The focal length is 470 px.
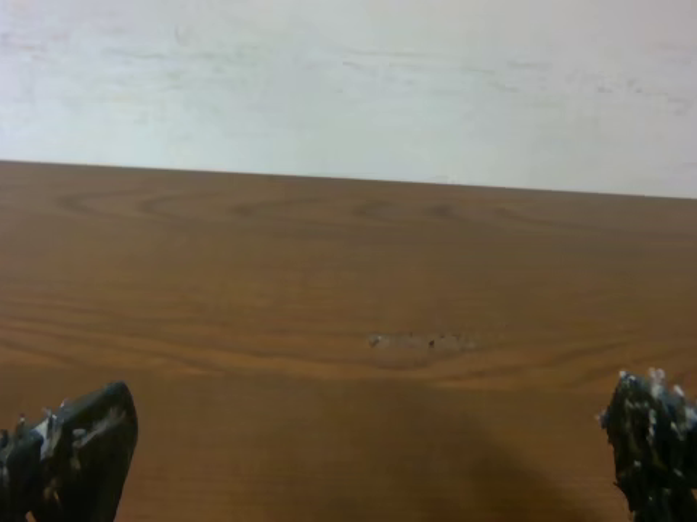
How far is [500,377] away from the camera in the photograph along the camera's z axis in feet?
1.077

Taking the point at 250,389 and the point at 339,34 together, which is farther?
the point at 339,34

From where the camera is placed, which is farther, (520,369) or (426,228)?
(426,228)

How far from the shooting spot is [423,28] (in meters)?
0.521

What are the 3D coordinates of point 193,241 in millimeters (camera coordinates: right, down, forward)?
(-152, -19, 470)

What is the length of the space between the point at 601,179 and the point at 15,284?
65.6cm

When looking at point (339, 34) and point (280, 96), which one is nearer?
point (339, 34)

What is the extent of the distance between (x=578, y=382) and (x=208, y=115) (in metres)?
0.495

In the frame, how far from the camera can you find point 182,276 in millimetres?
419

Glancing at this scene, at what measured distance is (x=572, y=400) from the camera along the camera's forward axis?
31.1cm

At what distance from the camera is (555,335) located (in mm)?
366

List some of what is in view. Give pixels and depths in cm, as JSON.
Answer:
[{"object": "faint scuff", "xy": [417, 342], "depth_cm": 35.5}, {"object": "pale wall", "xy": [337, 73], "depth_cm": 54.8}]

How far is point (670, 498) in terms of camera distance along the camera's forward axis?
7.9 cm

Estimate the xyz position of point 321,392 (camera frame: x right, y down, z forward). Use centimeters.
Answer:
(-1.7, 8.7, 31.3)

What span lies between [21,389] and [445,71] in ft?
1.648

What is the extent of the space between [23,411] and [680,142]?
0.720 meters

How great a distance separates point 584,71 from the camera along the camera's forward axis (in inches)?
21.17

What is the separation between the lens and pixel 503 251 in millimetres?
475
